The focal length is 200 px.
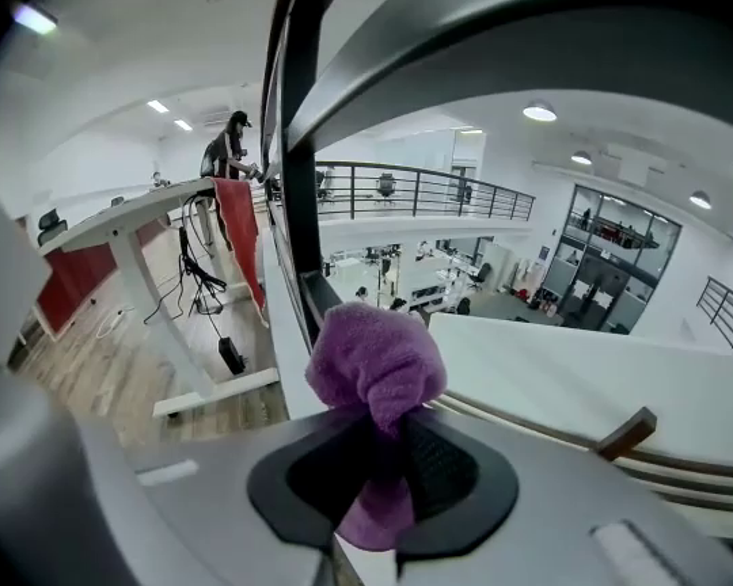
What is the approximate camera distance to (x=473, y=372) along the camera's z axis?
6.084 ft

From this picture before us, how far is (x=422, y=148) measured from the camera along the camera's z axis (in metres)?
5.185

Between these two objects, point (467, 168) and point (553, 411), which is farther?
point (467, 168)

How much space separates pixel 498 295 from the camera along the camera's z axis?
6.559m

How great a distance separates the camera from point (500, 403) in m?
1.549

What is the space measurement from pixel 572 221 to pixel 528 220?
4.653ft

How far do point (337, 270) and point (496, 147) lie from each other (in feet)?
20.518

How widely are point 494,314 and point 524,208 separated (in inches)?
139.92

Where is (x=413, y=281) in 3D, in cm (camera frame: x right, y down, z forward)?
(104.2, -26.5, 447.3)

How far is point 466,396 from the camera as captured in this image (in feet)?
6.409

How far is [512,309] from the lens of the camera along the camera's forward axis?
18.307ft

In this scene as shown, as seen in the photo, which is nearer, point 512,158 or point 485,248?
point 512,158

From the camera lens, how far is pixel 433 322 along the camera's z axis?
232.4cm

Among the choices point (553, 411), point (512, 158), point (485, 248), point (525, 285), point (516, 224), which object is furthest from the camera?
point (485, 248)

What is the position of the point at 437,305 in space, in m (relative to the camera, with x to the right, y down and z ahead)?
(1.911, 0.338, 5.257)

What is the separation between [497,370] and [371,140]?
27.244 ft

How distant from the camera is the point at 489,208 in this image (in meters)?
4.547
